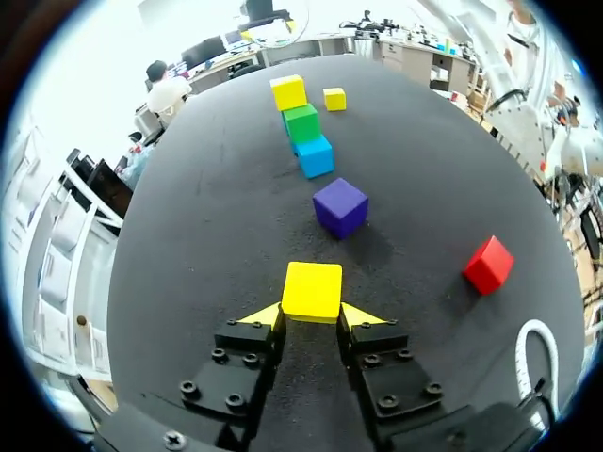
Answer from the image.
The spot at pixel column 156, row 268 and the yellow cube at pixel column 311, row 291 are 18.5 cm apart.
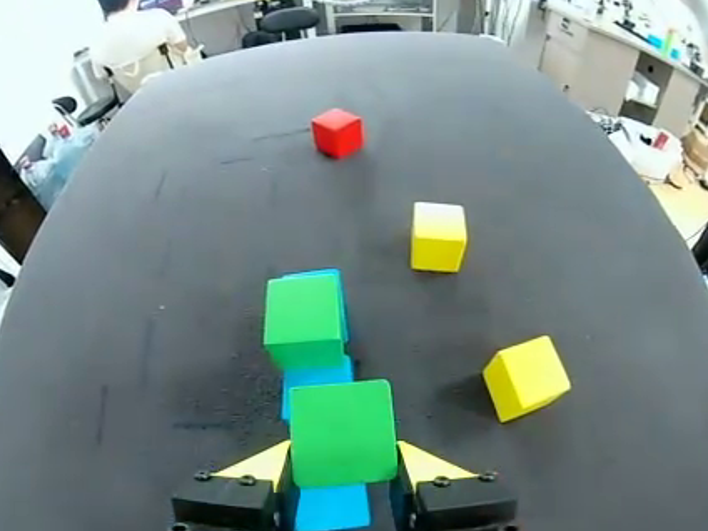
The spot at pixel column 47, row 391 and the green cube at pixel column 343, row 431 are 23.9 cm apart.
